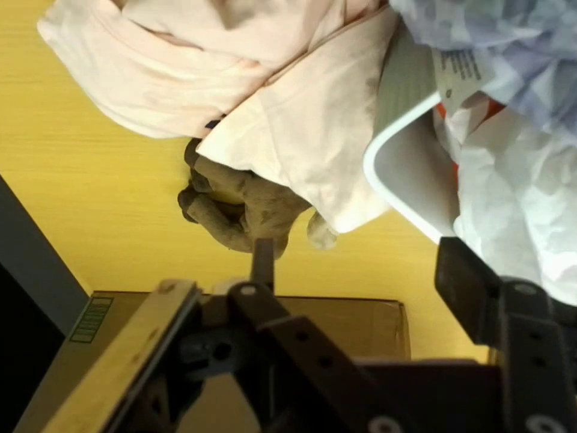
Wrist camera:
Of the spot at <414, 123> and the spot at <435, 248>, the one nearer the lens is the spot at <414, 123>.
The camera depth at the spot at <63, 177> is 0.507 metres.
The distance between the lens and the spot at <279, 323> is 0.097 metres.
Judging by eye, the spot at <38, 305> is 2.435 metres from the camera.
The spot at <100, 228> has a depth from the camera of 0.563 metres.
The estimated depth of the spot at <213, 132> from the camera is 0.355 metres.
